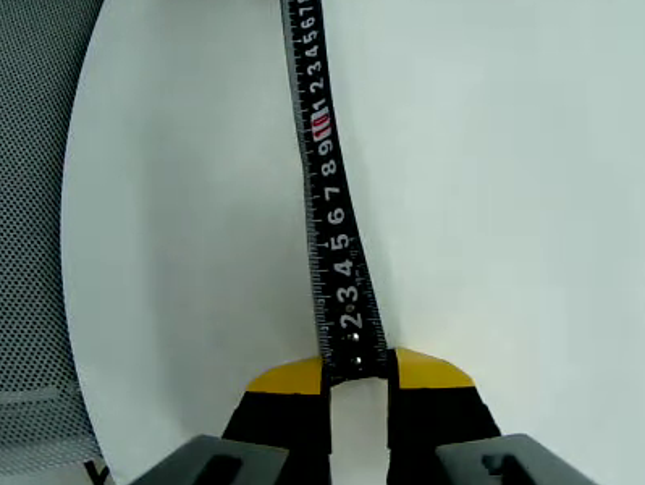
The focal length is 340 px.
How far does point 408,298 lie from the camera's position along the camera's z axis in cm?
13.2

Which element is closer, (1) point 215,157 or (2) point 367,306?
(2) point 367,306

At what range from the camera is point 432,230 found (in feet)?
0.436

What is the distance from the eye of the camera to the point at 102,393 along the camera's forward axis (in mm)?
157

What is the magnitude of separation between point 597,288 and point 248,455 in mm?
148

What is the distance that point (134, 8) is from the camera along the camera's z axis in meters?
0.186

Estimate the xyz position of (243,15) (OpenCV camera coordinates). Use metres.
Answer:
(-0.050, -0.128, 0.163)

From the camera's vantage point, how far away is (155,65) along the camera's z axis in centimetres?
17.1

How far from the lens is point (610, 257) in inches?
4.53

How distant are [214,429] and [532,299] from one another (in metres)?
0.156

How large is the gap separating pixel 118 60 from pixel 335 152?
17.5 cm

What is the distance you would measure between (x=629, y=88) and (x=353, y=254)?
178 mm

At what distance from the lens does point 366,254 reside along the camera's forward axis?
0.450 ft

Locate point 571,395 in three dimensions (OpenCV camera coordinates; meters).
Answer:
(0.108, 0.075, 0.113)

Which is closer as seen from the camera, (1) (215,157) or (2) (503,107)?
(2) (503,107)

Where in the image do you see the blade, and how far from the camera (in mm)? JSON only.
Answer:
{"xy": [322, 154], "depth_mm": 139}

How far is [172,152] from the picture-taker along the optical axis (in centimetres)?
16.0
